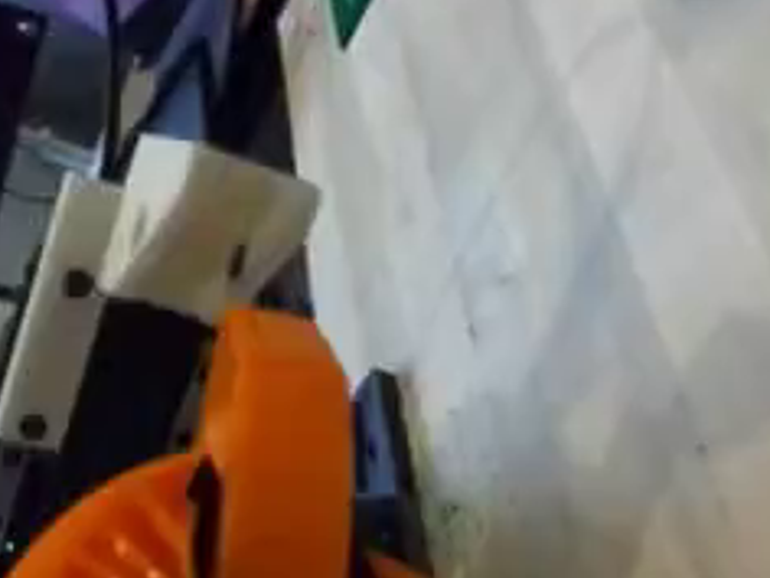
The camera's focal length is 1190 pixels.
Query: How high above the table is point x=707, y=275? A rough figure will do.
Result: Its height is 0 cm.
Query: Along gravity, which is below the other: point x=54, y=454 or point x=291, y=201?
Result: It's point x=291, y=201.
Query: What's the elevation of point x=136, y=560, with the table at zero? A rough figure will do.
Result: It's 19 cm up.
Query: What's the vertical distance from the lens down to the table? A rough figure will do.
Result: It's 23 cm up.
